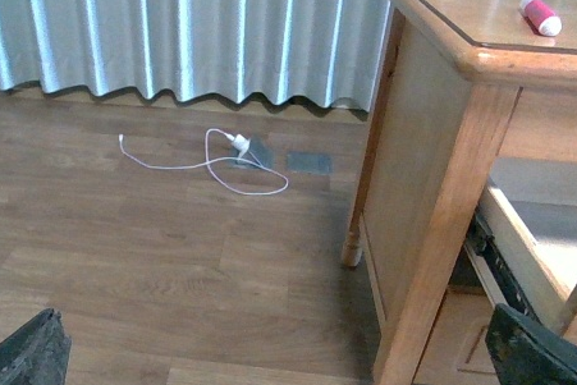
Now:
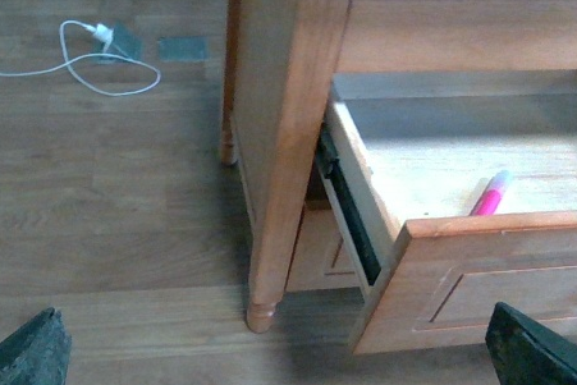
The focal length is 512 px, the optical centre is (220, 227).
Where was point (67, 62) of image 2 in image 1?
[207, 161]
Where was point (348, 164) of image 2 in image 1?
[506, 240]
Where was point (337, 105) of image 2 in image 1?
[493, 189]
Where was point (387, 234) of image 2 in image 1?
[555, 297]
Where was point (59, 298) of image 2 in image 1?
[180, 361]
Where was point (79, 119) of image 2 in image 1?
[213, 210]
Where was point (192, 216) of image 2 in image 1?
[312, 308]
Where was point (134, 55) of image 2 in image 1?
[266, 164]
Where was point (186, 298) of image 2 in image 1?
[301, 382]
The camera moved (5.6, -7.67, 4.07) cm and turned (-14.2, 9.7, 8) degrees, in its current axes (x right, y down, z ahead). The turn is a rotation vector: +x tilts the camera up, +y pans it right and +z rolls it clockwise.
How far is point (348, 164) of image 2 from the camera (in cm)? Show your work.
In image 1: (506, 240)
Lens distortion: small
Corrected for the turn = (506, 240) rotated by (14.2, -9.7, -8) degrees = (399, 82)
Parallax in y = 82 − 164 = -82 px
Pixels from centre = 82 − 227 = -145 px
Depth = (focal length × move down − pixels from centre × move ahead) / parallax = (512 × (-7.67) − (-145) × 4.07) / (-82) = (-3927.04 − (-590.15)) / (-82) = -3336.89 / (-82) = 40.7 cm
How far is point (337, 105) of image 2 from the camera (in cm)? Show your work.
In image 1: (493, 189)
Lens distortion: small
Corrected for the turn = (493, 189) rotated by (14.2, -9.7, -8) degrees = (386, 32)
Parallax in y = 32 − 105 = -73 px
Pixels from centre = 32 − 227 = -195 px
Depth = (focal length × move down − pixels from centre × move ahead) / parallax = (512 × (-7.67) − (-195) × 4.07) / (-73) = (-3927.04 − (-793.65)) / (-73) = -3133.39 / (-73) = 42.9 cm
